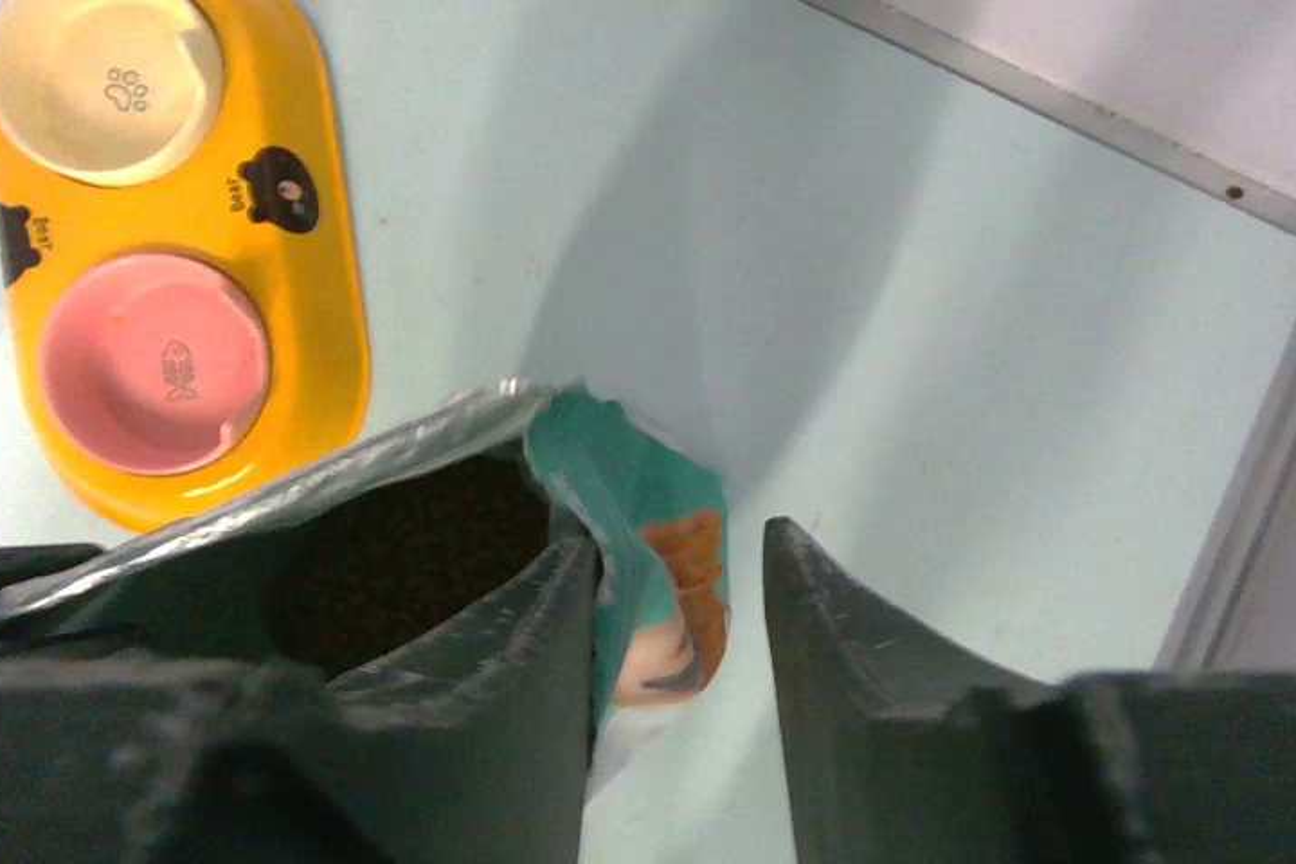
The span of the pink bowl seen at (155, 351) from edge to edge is 130 millimetres.
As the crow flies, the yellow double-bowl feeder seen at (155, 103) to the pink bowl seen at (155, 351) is 150 millimetres.
